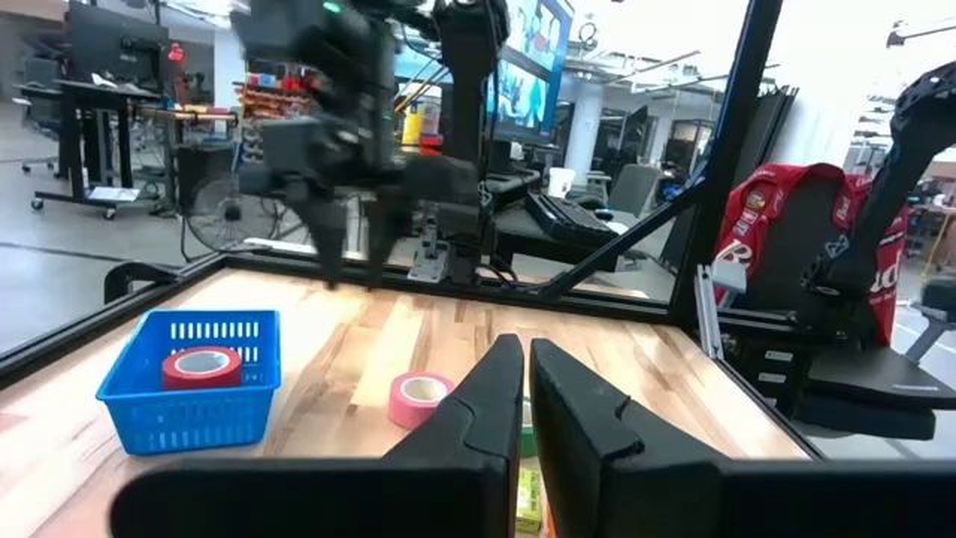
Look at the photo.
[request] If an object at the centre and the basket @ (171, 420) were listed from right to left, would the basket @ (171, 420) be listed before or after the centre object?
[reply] after
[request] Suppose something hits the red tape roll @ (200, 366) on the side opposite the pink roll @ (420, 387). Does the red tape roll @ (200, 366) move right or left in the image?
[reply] right
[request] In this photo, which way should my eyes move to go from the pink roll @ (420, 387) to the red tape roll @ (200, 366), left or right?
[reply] left
